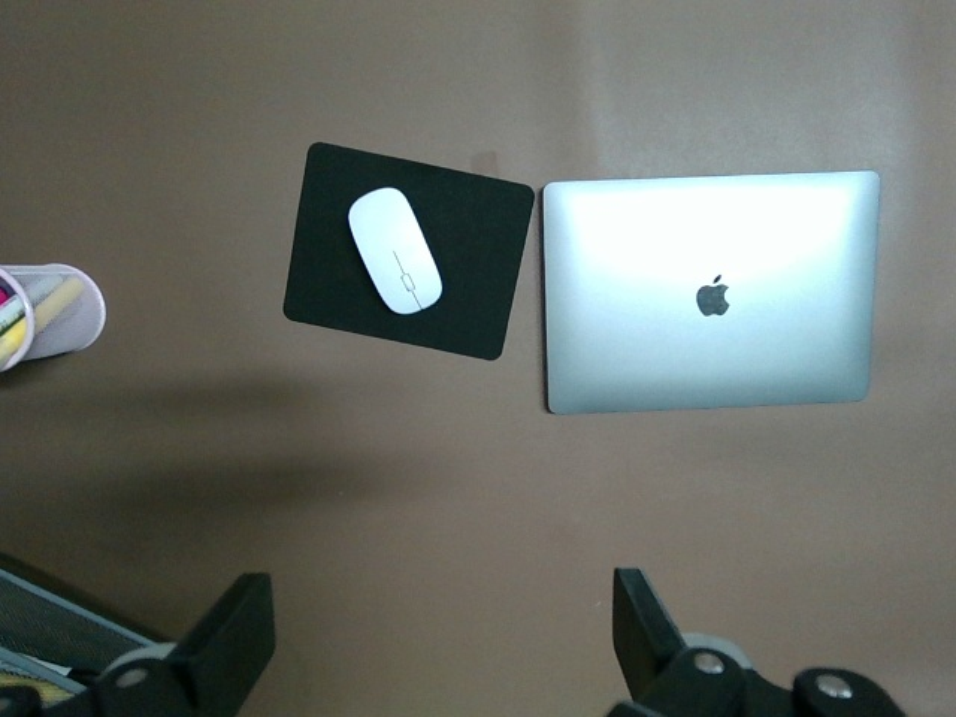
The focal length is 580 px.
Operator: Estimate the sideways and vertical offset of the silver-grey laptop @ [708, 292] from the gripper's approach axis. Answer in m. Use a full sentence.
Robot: The alignment correction needed for the silver-grey laptop @ [708, 292] in the gripper's frame is 0.216 m right and 0.097 m up.
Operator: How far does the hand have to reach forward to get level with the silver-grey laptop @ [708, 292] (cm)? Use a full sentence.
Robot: Measured along the approach axis, the fingertips are short of the silver-grey laptop @ [708, 292] by 37.3 cm.
